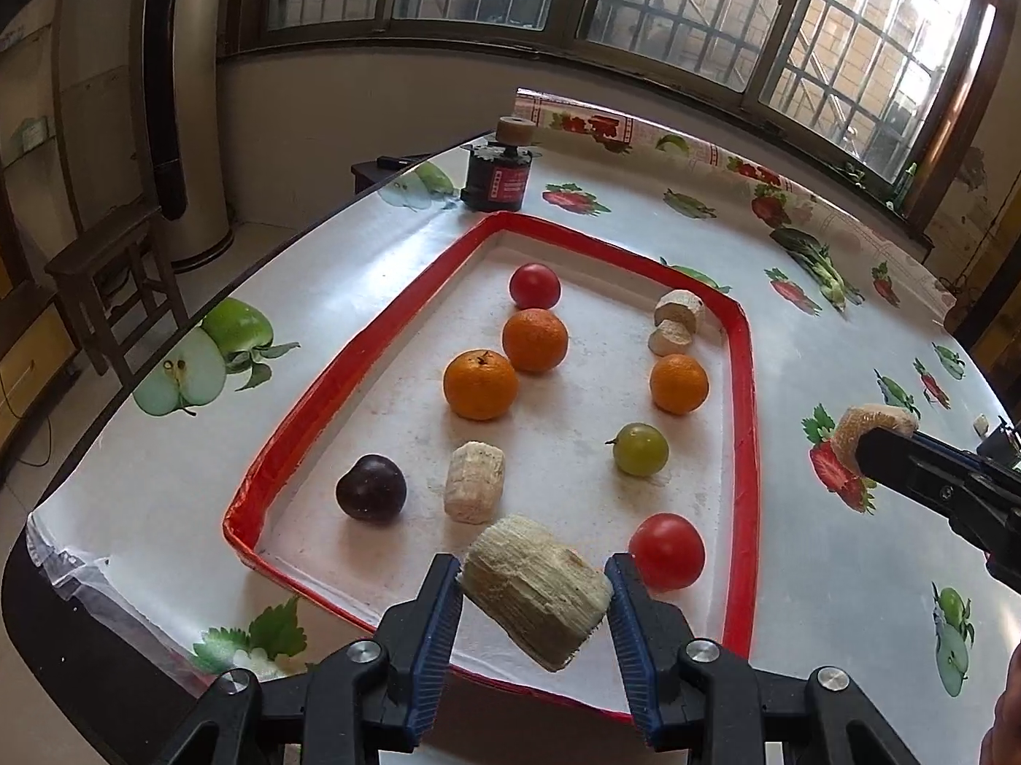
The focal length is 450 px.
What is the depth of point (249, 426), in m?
0.190
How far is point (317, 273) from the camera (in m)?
0.256
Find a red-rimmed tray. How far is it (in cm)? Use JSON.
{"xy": [743, 482], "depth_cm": 21.1}
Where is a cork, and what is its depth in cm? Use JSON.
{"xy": [515, 131], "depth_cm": 31.4}
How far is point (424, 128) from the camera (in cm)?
120.2
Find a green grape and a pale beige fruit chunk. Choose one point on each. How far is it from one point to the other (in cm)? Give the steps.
Green grape: pixel (641, 449), depth ~ 20.7 cm
Pale beige fruit chunk: pixel (536, 599), depth ~ 10.3 cm
Difference in the image plane ~ 6.2 cm
Depth difference = 20.7 - 10.3 = 10.4 cm
Distance = sqrt(difference in the image plane**2 + depth difference**2) = sqrt(6.2**2 + 10.4**2) = 12.1 cm
